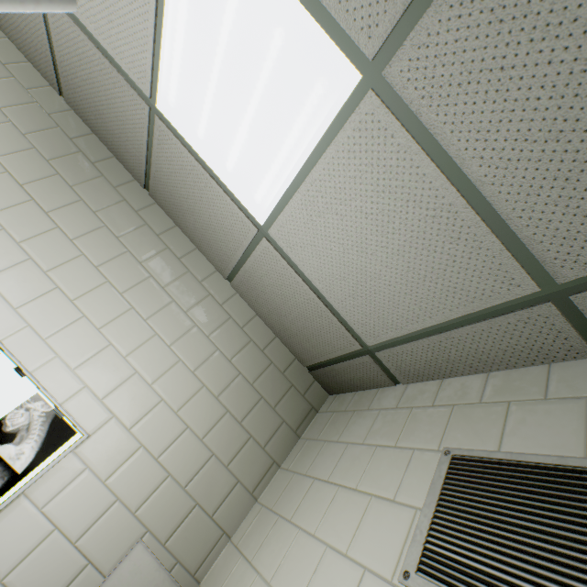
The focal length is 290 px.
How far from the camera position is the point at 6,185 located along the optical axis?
1985 mm

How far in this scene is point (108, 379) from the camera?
1854 millimetres

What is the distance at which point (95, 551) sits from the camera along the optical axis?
155cm

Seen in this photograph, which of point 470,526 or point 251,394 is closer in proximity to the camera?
point 470,526

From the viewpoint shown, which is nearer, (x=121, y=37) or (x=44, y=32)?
(x=121, y=37)

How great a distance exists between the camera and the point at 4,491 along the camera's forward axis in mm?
1418

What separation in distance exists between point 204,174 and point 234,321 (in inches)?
43.7

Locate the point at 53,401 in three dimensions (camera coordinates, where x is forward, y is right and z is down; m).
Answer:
(1.62, -1.32, 0.59)

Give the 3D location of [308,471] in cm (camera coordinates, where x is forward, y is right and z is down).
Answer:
(182, 9, 111)

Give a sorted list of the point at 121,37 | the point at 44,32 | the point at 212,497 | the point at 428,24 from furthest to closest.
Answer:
1. the point at 44,32
2. the point at 212,497
3. the point at 121,37
4. the point at 428,24

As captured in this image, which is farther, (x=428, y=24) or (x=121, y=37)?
(x=121, y=37)

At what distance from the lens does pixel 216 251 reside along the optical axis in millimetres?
2297

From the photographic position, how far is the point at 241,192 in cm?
173

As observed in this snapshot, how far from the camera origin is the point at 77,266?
2.00 m

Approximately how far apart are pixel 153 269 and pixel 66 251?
21.5 inches

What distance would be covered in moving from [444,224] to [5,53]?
11.4 feet

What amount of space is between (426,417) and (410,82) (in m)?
1.43

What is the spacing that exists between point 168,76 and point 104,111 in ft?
3.02

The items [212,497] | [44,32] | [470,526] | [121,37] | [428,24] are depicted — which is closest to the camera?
[428,24]

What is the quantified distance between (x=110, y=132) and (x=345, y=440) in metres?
2.78

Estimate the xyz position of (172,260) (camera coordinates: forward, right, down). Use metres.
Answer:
(2.32, -0.96, -0.26)

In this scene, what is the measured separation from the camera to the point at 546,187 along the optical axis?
90 centimetres

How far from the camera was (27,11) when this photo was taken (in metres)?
0.48
